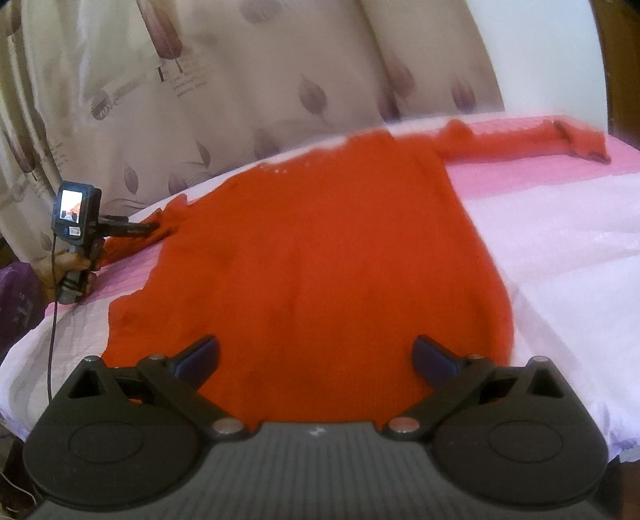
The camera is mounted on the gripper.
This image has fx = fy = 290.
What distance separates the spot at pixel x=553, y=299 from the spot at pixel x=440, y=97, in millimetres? approx. 468 mm
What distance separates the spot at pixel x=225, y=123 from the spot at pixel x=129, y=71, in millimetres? approx. 279 mm
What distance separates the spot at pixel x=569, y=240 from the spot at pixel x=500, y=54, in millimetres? approx. 471 mm
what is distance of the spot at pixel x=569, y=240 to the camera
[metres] approx. 0.206 m
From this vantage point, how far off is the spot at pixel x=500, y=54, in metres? approx. 0.401 m
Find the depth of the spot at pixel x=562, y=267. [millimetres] approx. 189 mm
